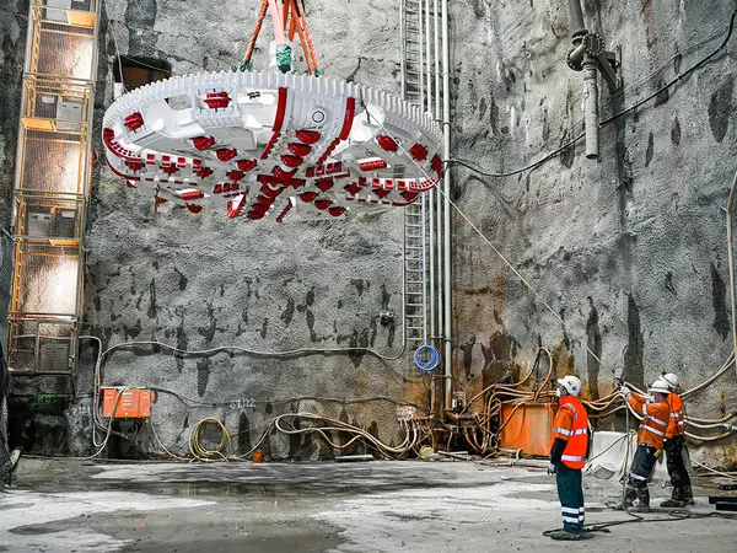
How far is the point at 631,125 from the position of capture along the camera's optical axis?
1270 cm

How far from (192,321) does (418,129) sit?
7.77 metres

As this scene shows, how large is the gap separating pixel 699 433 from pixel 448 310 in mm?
6237

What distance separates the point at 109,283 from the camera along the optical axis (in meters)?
14.6

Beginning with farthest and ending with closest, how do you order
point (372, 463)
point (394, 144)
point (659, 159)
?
point (372, 463) → point (659, 159) → point (394, 144)

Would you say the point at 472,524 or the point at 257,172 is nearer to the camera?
the point at 472,524

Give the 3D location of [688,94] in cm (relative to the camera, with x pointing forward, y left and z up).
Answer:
(1152, -474, 270)

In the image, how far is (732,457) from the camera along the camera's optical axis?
1044 centimetres

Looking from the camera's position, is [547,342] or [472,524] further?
[547,342]

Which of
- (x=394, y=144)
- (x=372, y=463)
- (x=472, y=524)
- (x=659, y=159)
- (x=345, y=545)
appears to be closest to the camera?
(x=345, y=545)

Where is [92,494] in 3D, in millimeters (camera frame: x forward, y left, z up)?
(9219, 3268, -2584)

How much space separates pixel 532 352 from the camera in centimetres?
1486

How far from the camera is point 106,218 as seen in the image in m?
14.8

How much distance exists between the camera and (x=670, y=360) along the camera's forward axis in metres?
11.6

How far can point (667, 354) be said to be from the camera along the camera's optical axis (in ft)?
38.1

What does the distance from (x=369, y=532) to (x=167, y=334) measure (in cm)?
909

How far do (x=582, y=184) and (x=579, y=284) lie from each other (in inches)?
69.8

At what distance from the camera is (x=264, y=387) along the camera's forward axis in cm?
1508

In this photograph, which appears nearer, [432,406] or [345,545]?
[345,545]

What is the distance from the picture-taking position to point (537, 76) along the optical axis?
1546 cm

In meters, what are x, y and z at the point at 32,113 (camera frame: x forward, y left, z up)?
(13.66, 5.90, 2.86)

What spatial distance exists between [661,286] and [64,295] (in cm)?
1008

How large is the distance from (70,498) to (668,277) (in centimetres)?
875
